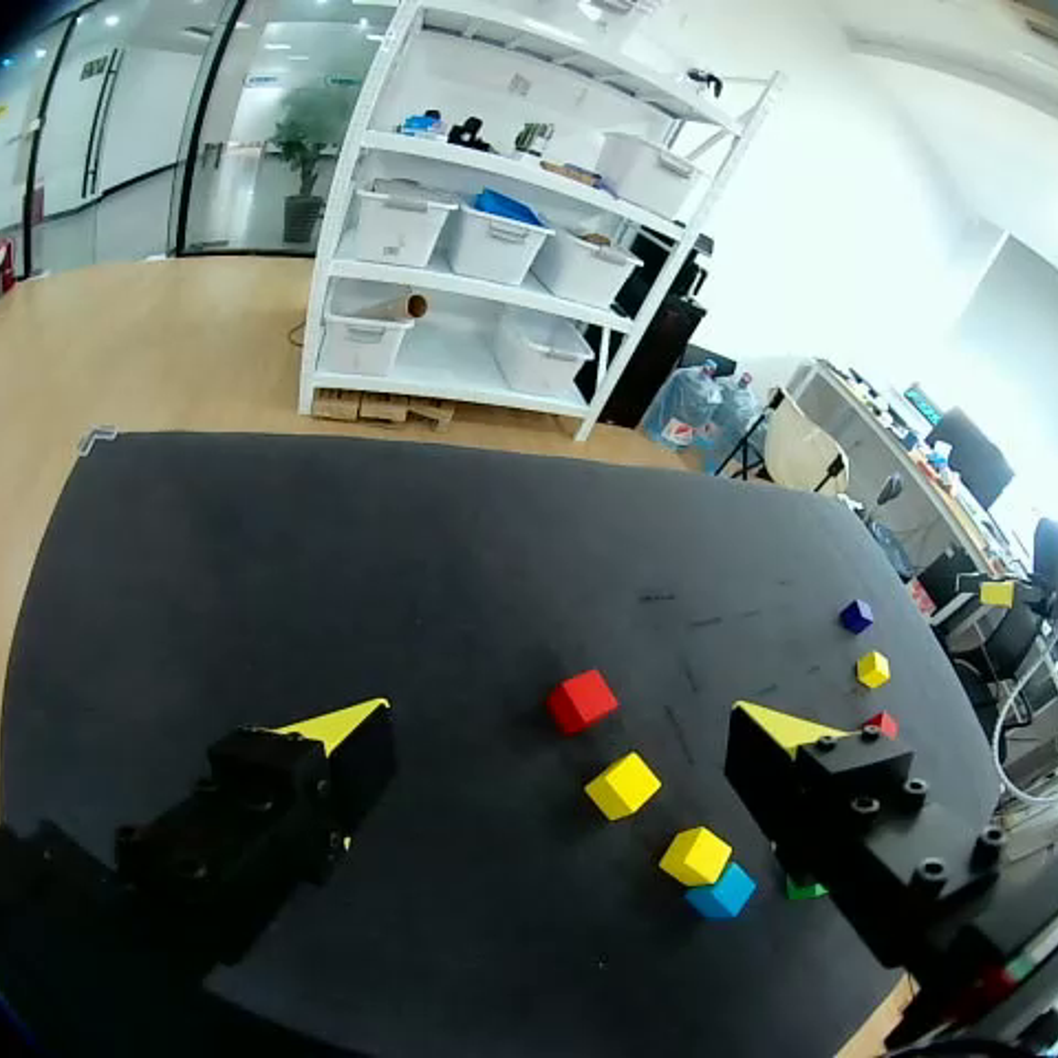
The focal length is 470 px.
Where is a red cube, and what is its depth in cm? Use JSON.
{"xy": [578, 699], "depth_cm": 28.0}
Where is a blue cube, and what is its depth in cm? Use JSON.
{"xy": [717, 902], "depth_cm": 21.4}
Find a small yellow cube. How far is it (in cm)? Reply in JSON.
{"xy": [873, 671], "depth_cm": 44.2}
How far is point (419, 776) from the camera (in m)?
0.234
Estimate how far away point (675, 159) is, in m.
1.024
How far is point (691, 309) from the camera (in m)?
1.652
